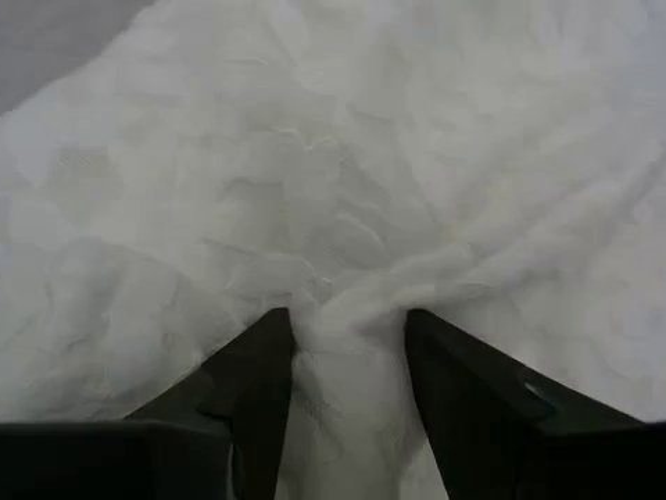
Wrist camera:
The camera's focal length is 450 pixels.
camera-to-pixel (280, 356) distance - 4 inches.
farther from camera (pixel (326, 378) vs pixel (511, 477)) - Pixel (326, 378).
pixel (100, 286) observed depth - 4 inches.
pixel (487, 268) z distance from camera - 5 inches.
pixel (372, 445) distance from lens - 4 inches.
pixel (2, 221) camera range - 4 inches.
